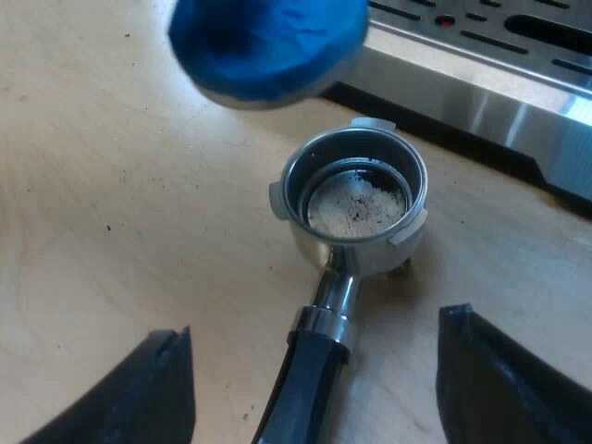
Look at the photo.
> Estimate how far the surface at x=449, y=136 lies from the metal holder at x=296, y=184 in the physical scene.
roughly 0.116 m
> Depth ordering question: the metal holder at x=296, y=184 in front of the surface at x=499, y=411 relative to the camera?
no
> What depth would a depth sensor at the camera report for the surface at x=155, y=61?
roughly 0.411 m
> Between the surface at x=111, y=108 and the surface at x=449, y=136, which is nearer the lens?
the surface at x=449, y=136
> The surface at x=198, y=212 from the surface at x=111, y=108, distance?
roughly 0.121 m
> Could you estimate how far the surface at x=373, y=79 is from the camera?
roughly 0.314 m
